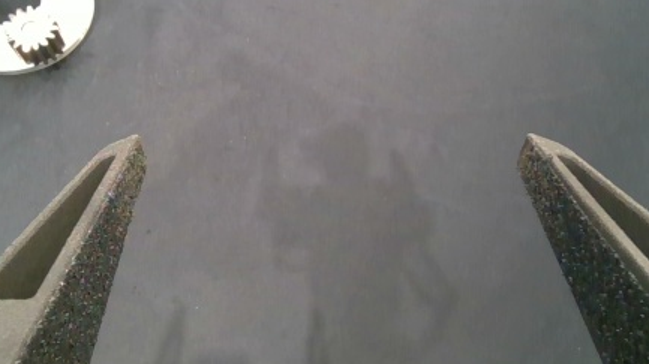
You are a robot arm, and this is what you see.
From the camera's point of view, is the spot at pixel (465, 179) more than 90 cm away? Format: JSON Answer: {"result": false}
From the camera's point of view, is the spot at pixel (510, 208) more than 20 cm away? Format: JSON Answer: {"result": true}
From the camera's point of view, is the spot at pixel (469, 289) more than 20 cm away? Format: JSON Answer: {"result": true}
